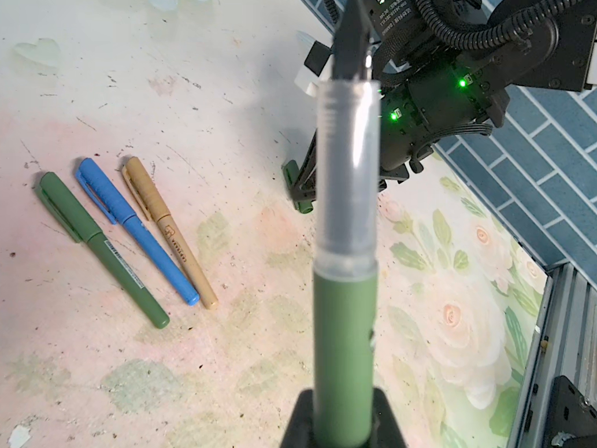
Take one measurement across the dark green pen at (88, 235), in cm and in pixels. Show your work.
Physical size ≈ 13.5 cm
Edge pixels: (41, 178), (164, 327)
Size in pixels = √((164 − 41)² + (327 − 178)²) = 193 px
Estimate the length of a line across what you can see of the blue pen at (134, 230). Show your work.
Physical size ≈ 13.5 cm
Edge pixels: (79, 163), (194, 304)
Size in pixels = √((194 − 79)² + (304 − 163)²) = 182 px
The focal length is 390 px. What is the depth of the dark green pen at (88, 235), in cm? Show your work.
Distance from the camera = focal length × physical size / size in pixels = 390 × 13.5 / 193 = 27.3 cm
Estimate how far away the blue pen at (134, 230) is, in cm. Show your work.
Distance from the camera = focal length × physical size / size in pixels = 390 × 13.5 / 182 = 28.9 cm
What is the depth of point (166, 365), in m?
0.27
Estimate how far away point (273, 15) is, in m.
0.55
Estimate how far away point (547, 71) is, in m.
0.26
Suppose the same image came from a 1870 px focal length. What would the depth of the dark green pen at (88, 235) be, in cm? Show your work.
Distance from the camera = focal length × physical size / size in pixels = 1870 × 13.5 / 193 = 130.8 cm
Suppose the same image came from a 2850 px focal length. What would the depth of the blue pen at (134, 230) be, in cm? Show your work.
Distance from the camera = focal length × physical size / size in pixels = 2850 × 13.5 / 182 = 211.4 cm
